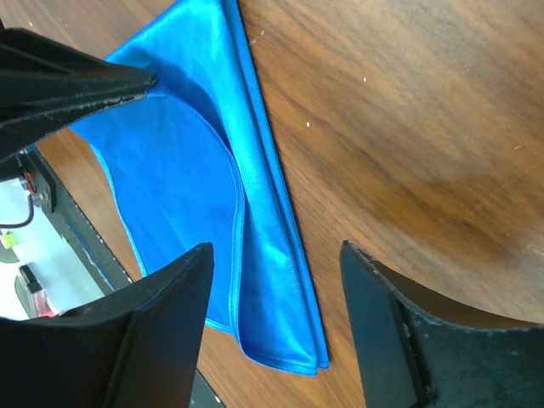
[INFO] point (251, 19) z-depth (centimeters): 17.1
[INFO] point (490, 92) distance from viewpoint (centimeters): 11.9
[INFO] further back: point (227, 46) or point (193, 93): point (193, 93)
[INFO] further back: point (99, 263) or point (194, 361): point (99, 263)
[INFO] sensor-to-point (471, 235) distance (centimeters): 14.2
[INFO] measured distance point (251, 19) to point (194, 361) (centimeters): 16.1
